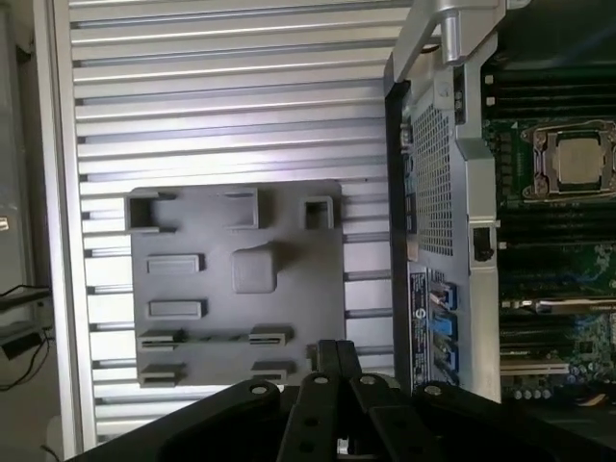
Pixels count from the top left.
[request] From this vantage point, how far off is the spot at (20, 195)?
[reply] 114.2 cm
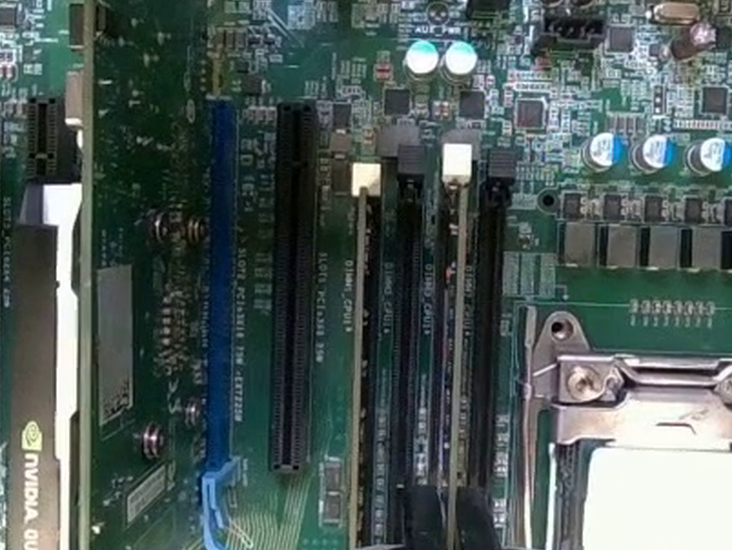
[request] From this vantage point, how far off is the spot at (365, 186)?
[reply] 16.0 cm
